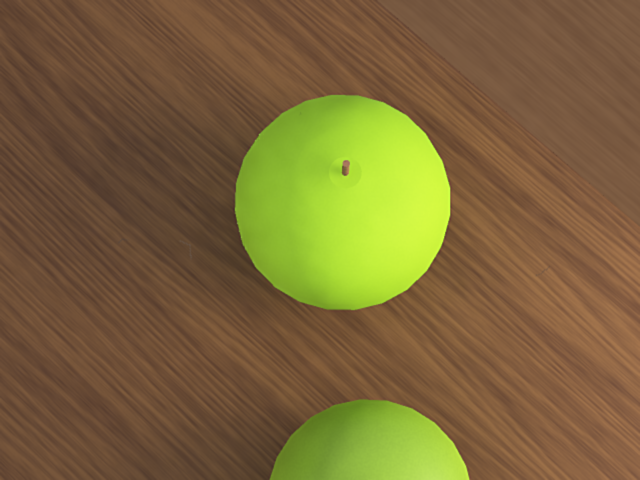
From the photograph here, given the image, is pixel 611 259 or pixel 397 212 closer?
pixel 397 212

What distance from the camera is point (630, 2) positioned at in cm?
124.3

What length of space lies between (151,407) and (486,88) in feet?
2.424

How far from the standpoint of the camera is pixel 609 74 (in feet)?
4.019

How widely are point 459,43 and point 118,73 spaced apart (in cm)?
69.6

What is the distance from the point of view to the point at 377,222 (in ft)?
1.597

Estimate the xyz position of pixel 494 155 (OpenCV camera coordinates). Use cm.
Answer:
(6.9, -3.4, 56.6)

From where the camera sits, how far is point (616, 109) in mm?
1217

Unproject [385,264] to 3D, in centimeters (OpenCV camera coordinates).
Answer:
(2.3, 0.8, 49.3)

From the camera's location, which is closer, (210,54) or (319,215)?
(319,215)

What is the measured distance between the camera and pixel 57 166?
0.562 meters

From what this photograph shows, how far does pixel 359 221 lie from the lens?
0.485 metres

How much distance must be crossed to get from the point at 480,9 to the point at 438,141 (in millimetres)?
698

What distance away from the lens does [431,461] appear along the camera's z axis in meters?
0.474

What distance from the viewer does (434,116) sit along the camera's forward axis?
22.42 inches

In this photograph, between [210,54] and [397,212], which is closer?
[397,212]

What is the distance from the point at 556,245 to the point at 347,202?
110 mm

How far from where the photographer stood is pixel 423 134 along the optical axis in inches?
20.14

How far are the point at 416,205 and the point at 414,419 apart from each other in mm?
74

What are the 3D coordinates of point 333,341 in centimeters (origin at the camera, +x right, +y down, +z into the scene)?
(0.5, 3.9, 54.5)

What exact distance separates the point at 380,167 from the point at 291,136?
0.034 m
